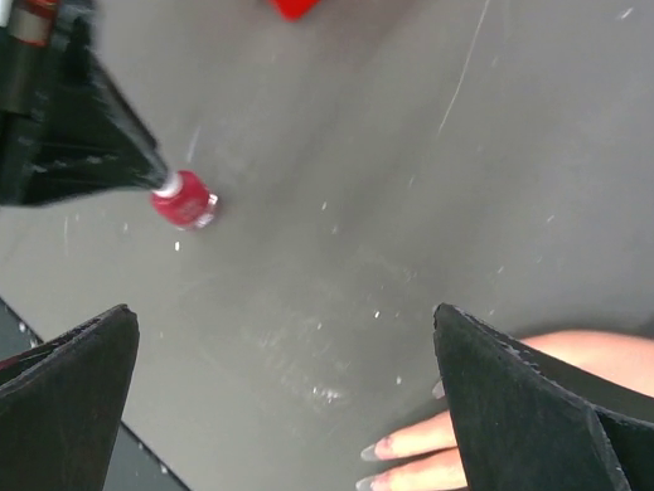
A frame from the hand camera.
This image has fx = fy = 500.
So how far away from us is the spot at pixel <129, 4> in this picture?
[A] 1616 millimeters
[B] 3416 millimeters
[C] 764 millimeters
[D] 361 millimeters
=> D
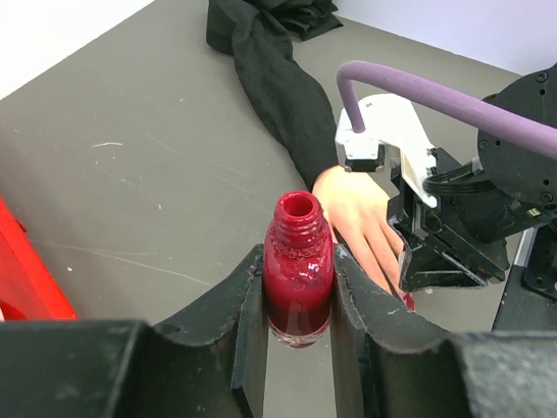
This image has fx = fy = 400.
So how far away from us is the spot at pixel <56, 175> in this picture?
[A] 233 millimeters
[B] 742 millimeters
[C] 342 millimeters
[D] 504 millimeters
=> D
